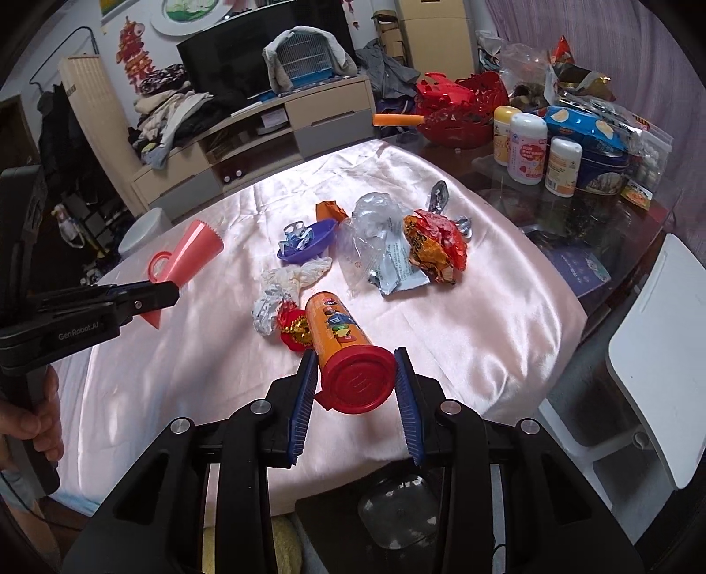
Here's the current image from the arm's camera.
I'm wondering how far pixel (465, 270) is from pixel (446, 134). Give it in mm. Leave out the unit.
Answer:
302
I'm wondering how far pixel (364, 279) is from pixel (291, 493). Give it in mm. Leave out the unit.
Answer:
210
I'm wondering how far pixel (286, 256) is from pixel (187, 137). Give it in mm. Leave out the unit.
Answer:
1386
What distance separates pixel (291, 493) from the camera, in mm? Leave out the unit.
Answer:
169
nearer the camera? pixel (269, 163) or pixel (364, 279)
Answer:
pixel (364, 279)
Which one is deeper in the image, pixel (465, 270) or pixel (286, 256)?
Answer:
pixel (286, 256)
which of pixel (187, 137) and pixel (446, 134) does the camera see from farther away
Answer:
pixel (187, 137)
